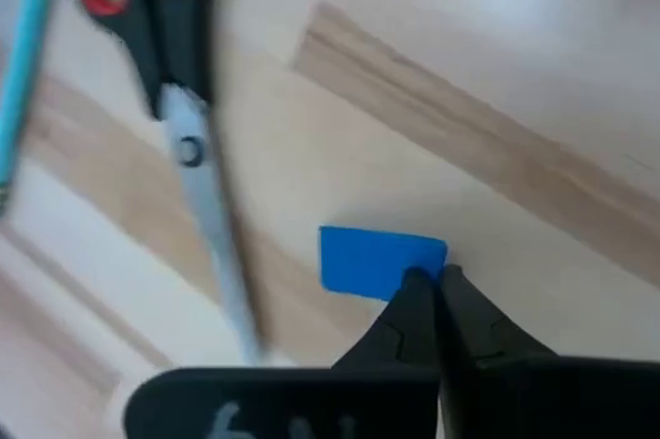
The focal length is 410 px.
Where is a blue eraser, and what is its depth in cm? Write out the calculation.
Location: (369, 258)
Opposite edges: (377, 298), (385, 231)
Size in the image = √((385 − 377)² + (298 − 231)²) = 67 px
True size ≈ 2.0 cm
Distance = focal length × true size / size in the image = 410 × 2.0 / 67 = 12.2 cm
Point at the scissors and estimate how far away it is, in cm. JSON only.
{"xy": [158, 20], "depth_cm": 13.1}
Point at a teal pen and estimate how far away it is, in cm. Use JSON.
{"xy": [25, 57], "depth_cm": 16.0}
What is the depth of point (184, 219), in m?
0.15
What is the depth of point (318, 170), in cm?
12.8
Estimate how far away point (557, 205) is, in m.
0.11
